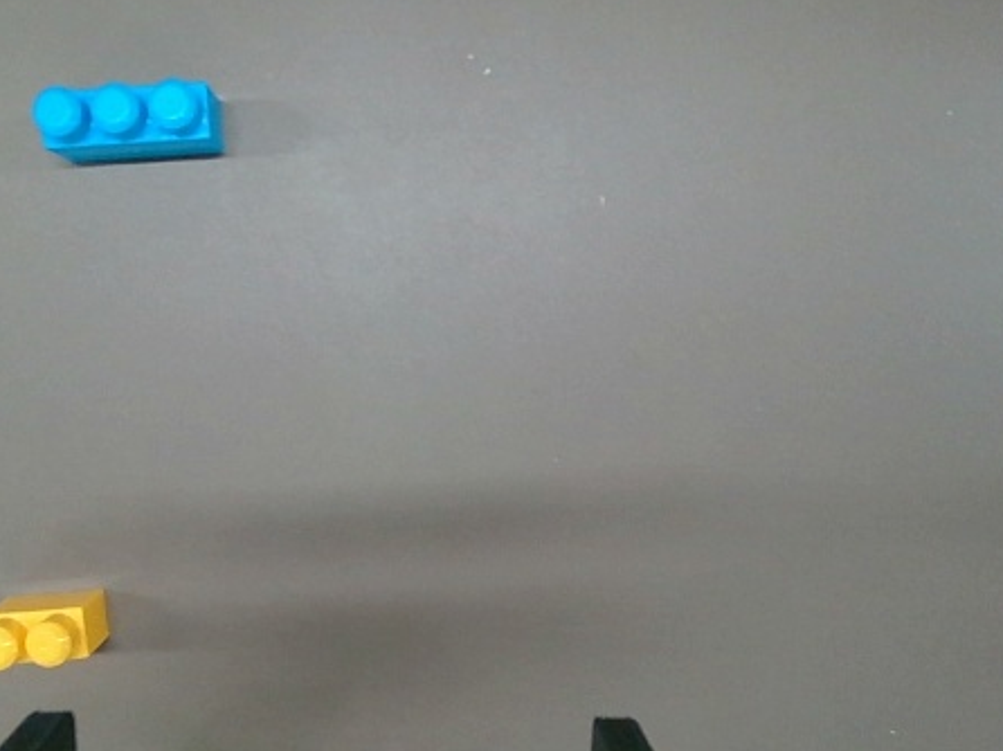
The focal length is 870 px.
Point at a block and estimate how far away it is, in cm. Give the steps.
Pixel: (169, 120)
Endpoints: (39, 127), (221, 116)
Apparent size = √((221 - 39)² + (127 - 116)²) = 182 px
Real size ≈ 9.8 cm
Distance from the camera = focal length · real size / apparent size = 870 · 9.8 / 182 = 46.8 cm
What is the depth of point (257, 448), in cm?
53.6
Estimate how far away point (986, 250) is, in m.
0.52
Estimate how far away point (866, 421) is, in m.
0.53
